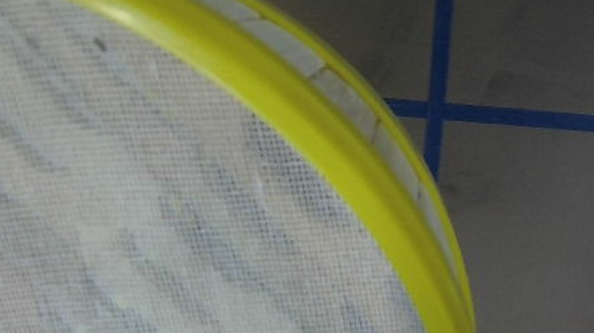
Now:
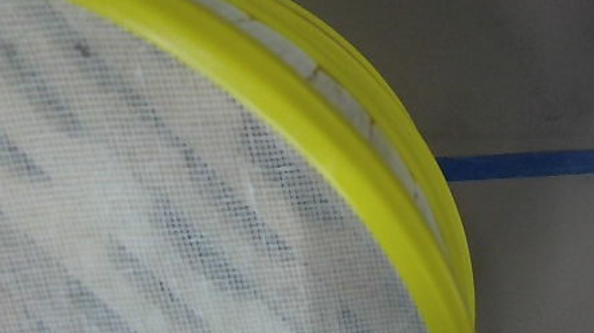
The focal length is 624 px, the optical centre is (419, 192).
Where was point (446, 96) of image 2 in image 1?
hidden
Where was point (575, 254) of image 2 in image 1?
hidden
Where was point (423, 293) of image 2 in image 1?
moved
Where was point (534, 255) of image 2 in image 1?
hidden
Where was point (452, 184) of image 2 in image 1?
hidden
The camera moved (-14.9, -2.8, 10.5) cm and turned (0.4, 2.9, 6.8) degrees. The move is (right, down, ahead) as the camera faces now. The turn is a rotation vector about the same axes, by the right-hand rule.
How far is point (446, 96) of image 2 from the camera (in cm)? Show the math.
In image 1: hidden, so can't triangulate
Depth by eye ≈ 23.5 cm
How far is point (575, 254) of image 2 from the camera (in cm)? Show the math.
In image 1: hidden, so can't triangulate
Depth by eye ≈ 26.0 cm
